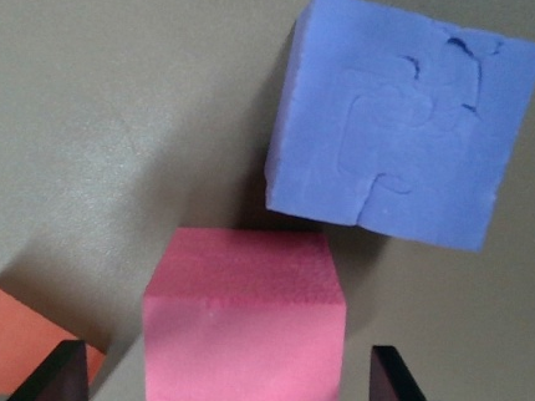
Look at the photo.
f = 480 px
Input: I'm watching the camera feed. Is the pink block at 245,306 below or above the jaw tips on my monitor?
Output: above
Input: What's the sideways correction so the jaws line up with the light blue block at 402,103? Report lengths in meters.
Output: 0.048 m right
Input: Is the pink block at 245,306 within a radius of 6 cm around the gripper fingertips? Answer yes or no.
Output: yes
